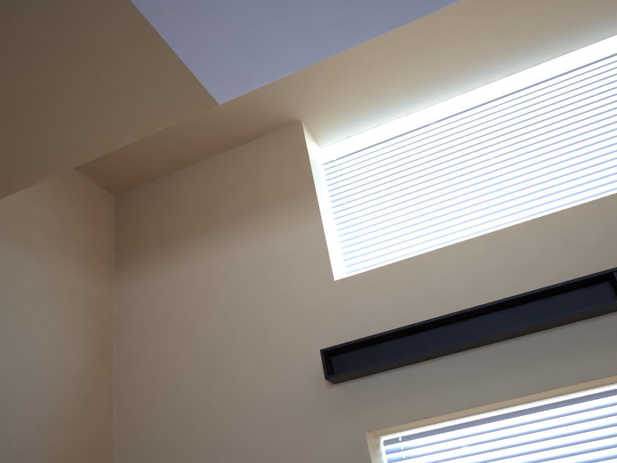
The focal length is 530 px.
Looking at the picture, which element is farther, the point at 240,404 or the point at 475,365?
the point at 240,404

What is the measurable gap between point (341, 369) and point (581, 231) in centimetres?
190

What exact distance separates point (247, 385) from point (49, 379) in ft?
4.76

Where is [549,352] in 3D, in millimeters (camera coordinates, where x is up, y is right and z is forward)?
(-682, 1534, 3395)

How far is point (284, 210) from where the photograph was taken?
4587 millimetres

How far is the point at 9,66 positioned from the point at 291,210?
8.09ft

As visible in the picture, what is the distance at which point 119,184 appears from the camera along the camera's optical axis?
17.3 feet

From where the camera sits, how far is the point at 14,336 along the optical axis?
12.4ft

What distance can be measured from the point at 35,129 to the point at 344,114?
2.78 meters

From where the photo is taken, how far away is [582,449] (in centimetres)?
343

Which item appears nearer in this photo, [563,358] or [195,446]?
[563,358]

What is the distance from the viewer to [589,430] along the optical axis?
345 centimetres

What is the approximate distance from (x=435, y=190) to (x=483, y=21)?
1.37 metres

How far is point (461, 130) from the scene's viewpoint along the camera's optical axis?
4.64 m

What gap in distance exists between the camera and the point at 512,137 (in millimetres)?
4432

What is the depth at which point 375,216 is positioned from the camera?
4.64 meters

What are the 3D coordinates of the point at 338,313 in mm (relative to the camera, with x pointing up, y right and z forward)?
(-511, 226, 4040)

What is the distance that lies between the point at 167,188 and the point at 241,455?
261 centimetres

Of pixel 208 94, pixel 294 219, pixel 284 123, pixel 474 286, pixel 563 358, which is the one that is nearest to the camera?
pixel 208 94

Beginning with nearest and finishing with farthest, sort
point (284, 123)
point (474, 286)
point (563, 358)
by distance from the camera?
1. point (563, 358)
2. point (474, 286)
3. point (284, 123)

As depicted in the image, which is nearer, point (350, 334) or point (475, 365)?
point (475, 365)

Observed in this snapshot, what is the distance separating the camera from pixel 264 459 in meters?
3.83

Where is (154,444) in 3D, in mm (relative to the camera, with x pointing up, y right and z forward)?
(-1564, -1210, 4199)
